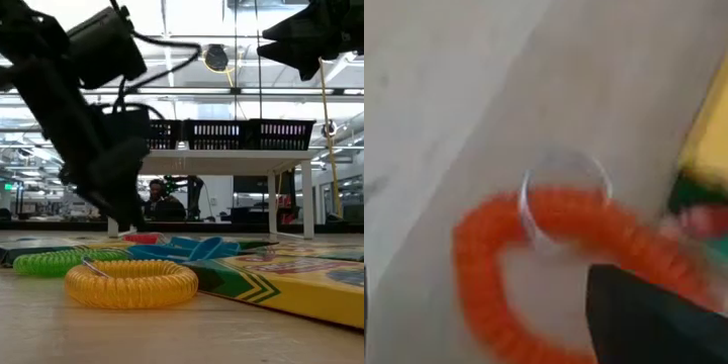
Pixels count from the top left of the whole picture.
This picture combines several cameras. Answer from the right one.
I'd like the distance from the camera to pixel [471, 354].
=> 5.0 inches
How far away does pixel [691, 215] sit from the point where this was shot?
=> 5.4 inches
How far from the camera would you say pixel [667, 166] is?
=> 5.8 inches
Depth to pixel [416, 65], please.
=> 5.8 inches
What's the z-distance of pixel [660, 91] from the camera?
=> 6.1 inches
Estimate the camera's range to pixel [693, 179].
=> 5.4 inches
Based on this photo, what's the distance between pixel [416, 65] and pixel [667, 166]?
=> 2.7 inches
